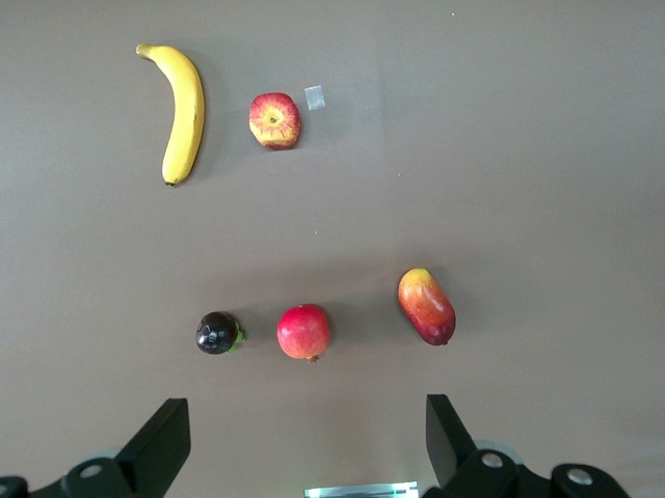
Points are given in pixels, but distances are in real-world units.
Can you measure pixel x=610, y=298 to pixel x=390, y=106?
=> 446 mm
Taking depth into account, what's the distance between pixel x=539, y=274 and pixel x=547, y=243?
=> 49 mm
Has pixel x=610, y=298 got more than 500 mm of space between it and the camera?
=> yes
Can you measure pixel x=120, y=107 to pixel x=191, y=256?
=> 237 mm
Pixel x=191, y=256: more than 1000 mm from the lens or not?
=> no
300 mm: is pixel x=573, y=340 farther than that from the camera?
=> yes
